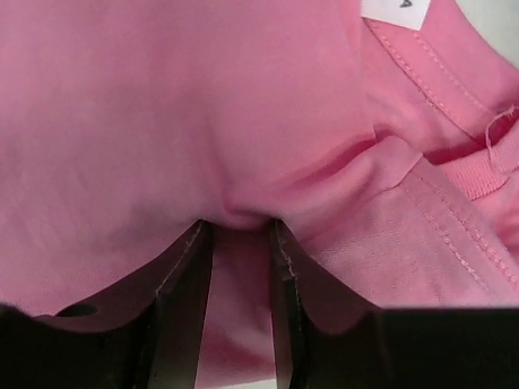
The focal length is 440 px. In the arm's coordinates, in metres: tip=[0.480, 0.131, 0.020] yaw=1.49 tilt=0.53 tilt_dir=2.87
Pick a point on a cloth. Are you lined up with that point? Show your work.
Cloth: at (123, 74)
Where the gripper would land: (239, 231)
Offset right in the picture ≈ -0.033 m
Offset up in the picture ≈ 0.052 m
Picture right, in the arm's axes = (cos(yaw), sin(yaw)) = (cos(1.49), sin(1.49)) = (0.081, 0.997)
Picture up, in the arm's axes = (-sin(yaw), cos(yaw)) = (-0.997, 0.081)
Move = offset right × picture right + offset up × picture up = -0.033 × (0.081, 0.997) + 0.052 × (-0.997, 0.081) = (-0.055, -0.029) m
New position = tip + move = (0.480, 0.131) + (-0.055, -0.029) = (0.425, 0.102) m
Length of the move = √((-0.055)² + (-0.029)²) = 0.062 m
Lined up (within 0.02 m)? 0.062 ≥ 0.02, so no
